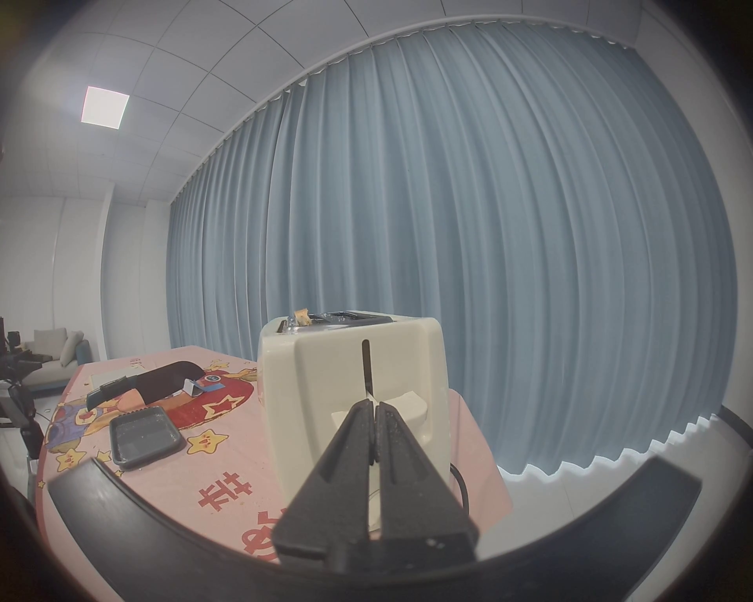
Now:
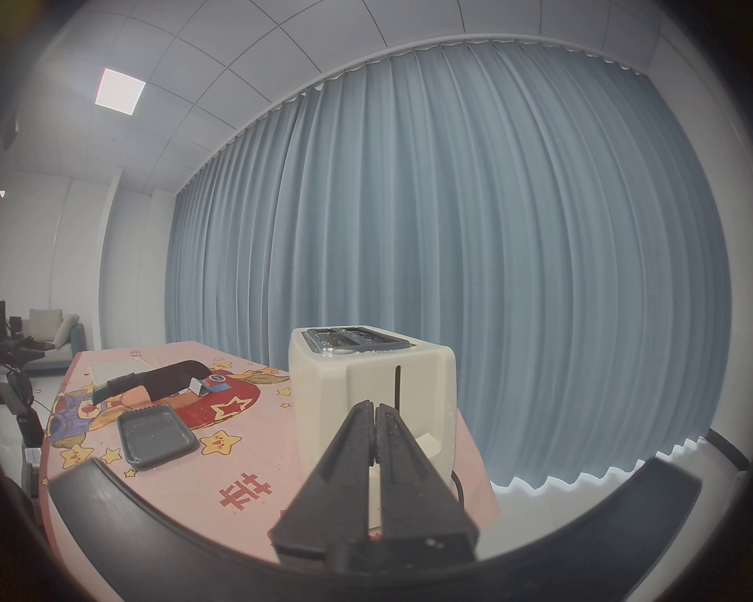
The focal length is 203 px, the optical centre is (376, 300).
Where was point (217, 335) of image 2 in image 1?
[220, 338]
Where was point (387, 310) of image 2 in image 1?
[386, 299]
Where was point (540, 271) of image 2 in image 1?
[541, 249]
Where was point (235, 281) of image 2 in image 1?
[234, 284]
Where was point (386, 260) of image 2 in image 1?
[381, 248]
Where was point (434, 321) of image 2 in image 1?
[434, 306]
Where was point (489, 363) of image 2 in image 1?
[495, 347]
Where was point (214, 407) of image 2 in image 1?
[206, 406]
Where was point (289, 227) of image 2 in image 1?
[282, 224]
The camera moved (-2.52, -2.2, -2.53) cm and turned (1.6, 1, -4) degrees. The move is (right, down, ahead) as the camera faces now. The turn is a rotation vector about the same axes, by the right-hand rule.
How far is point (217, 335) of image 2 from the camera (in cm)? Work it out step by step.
Same point in image 1: (220, 338)
Lens distortion: too large to triangulate
Estimated depth ≈ 156.2 cm
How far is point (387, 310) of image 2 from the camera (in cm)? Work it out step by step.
Same point in image 1: (386, 299)
Lens distortion: small
Corrected for the turn = (386, 299) rotated by (-1.6, -1, 4) degrees = (382, 305)
Shift in x = 382 - 387 = -5 px, too small to triangulate
Estimated depth ≈ 94.4 cm
